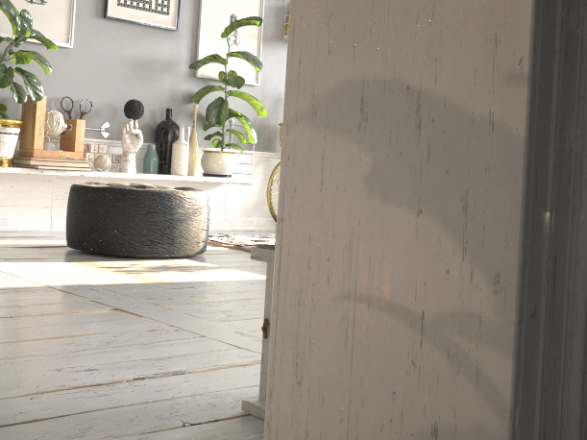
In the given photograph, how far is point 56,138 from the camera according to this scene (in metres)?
5.31

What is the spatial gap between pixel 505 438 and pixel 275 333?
1.33 ft

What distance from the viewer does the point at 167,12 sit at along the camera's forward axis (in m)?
5.77

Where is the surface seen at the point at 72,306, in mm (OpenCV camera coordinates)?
(-701, 274, 2718)

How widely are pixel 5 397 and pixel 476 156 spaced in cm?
111

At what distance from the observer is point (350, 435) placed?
117 cm

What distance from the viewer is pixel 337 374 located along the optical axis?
1187 millimetres

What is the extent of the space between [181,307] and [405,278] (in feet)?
5.99

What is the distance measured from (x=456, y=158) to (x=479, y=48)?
0.45 ft

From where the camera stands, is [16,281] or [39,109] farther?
[39,109]

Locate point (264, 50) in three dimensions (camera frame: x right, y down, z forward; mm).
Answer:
(-220, -1293, 6406)

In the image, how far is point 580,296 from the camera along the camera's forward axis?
40.5 inches

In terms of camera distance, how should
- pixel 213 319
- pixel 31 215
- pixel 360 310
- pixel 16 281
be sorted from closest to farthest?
pixel 360 310, pixel 213 319, pixel 16 281, pixel 31 215

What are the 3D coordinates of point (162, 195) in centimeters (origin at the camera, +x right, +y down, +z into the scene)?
(-63, -12, 410)

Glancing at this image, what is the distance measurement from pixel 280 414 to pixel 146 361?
84cm

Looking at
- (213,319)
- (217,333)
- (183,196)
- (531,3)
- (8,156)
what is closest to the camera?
(531,3)

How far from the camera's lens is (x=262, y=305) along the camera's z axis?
297 centimetres

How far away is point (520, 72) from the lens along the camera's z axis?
97 cm

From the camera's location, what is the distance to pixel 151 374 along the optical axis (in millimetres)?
1927

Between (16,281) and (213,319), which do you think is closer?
(213,319)

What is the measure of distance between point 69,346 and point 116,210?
6.38 feet

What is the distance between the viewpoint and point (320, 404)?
1212 millimetres

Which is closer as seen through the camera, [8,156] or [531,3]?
[531,3]
